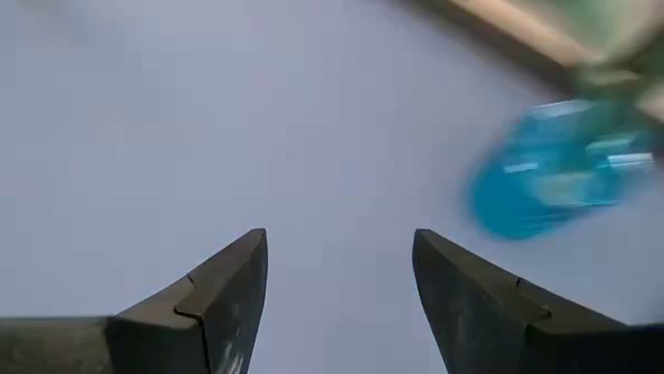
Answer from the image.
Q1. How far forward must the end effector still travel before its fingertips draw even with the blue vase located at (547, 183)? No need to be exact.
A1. 8 cm more.

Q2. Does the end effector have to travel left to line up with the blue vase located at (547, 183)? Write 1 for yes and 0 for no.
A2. 0

